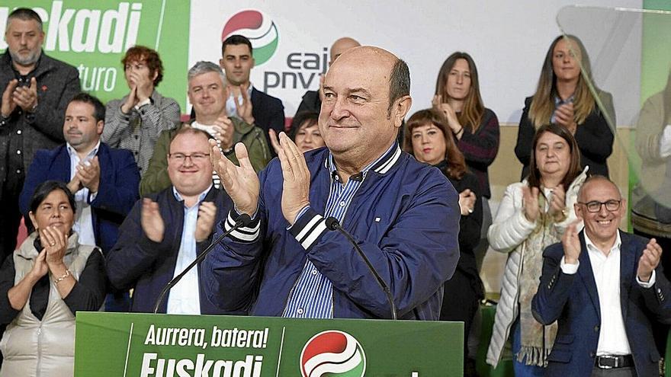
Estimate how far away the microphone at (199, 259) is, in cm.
260.9
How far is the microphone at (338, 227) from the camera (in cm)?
252.0
